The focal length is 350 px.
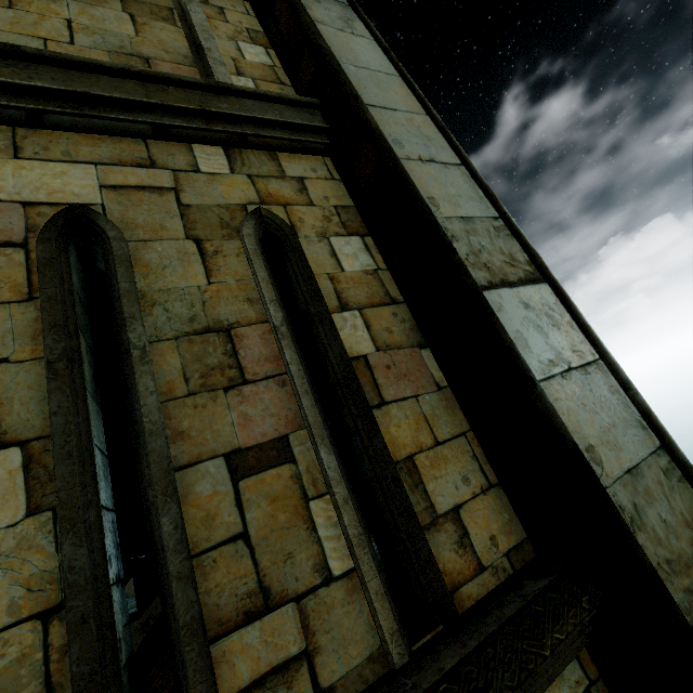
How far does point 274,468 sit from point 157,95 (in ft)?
8.29

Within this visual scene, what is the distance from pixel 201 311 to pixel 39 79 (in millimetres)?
1708

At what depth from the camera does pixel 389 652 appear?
55.1 inches

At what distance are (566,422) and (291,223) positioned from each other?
2.03m

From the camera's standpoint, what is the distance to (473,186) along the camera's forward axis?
8.16 ft

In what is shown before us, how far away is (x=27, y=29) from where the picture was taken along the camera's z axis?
94.2 inches

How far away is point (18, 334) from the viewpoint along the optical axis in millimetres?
1492

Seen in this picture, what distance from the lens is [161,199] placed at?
2107 millimetres

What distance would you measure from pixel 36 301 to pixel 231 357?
885 mm

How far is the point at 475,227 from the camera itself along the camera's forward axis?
7.30ft

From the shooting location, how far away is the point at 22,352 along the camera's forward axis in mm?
1464

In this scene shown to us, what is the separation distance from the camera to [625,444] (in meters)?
1.74

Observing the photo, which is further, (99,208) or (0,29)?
(0,29)

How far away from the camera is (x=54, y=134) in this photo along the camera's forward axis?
2055 mm

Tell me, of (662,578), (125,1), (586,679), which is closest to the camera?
(662,578)

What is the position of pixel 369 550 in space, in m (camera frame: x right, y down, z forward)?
(0.11, 0.92, 1.57)

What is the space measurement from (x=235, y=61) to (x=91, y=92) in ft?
5.21

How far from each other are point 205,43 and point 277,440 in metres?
3.49

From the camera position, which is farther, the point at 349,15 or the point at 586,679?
the point at 349,15

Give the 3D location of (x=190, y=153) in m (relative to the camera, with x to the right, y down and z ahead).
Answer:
(-1.08, -1.33, 2.38)

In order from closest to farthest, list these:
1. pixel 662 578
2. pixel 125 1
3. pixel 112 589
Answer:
1. pixel 112 589
2. pixel 662 578
3. pixel 125 1

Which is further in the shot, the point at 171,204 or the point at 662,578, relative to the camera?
the point at 171,204

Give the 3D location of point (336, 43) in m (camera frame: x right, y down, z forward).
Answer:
(-0.08, -2.47, 2.82)
